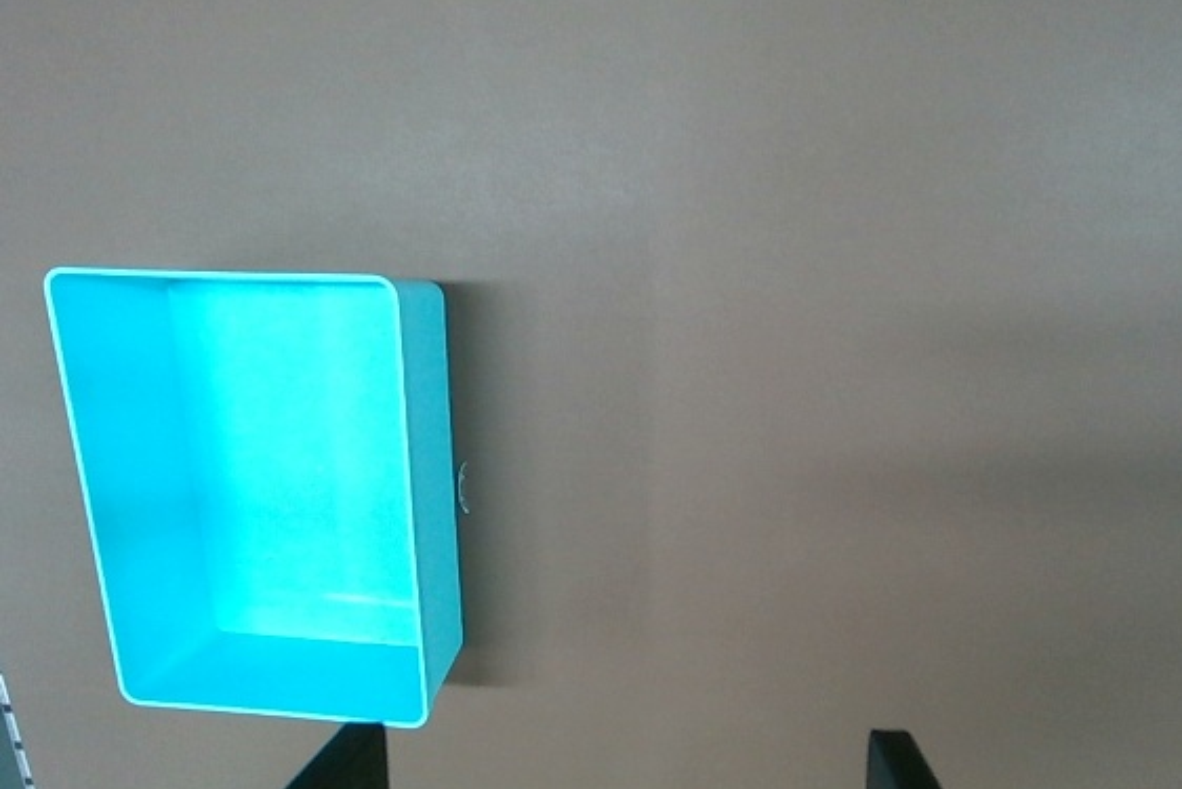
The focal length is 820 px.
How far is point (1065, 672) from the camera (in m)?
0.637
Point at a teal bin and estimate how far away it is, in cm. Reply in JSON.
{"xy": [259, 415], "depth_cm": 64.4}
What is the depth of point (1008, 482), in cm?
60.2
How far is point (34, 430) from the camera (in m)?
0.665
